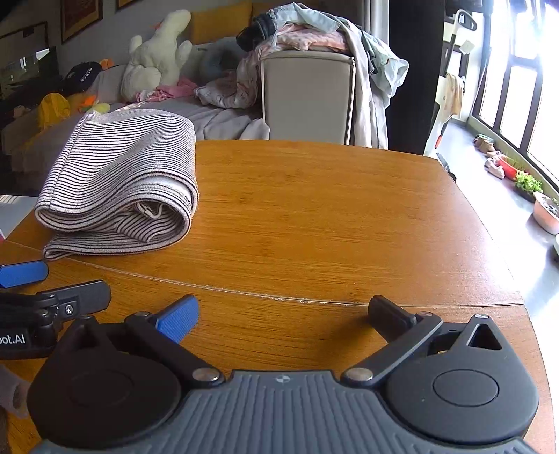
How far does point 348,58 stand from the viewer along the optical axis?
53.2 cm

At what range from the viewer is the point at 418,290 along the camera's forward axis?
16.5 centimetres

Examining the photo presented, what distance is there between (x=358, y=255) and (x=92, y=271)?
21.8cm

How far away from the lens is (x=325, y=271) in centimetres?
18.1

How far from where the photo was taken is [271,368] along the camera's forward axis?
128 mm

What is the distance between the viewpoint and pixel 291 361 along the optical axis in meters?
0.132

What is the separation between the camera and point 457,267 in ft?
0.587

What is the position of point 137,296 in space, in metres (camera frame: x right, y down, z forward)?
(-0.102, 0.042, 0.161)

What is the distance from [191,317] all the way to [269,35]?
72.6cm

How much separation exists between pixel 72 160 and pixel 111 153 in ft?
0.149

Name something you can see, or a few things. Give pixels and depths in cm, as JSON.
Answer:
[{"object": "wooden table", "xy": [332, 217], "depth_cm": 22.7}]

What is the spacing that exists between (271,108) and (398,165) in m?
0.464

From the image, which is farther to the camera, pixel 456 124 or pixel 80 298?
pixel 456 124

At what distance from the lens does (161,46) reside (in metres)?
1.015

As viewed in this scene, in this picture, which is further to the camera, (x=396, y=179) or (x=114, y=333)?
(x=396, y=179)

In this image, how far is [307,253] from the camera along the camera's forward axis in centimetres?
19.4

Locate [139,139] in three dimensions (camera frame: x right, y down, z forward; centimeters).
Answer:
(-14.9, -10.3, 23.0)

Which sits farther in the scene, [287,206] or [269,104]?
[269,104]
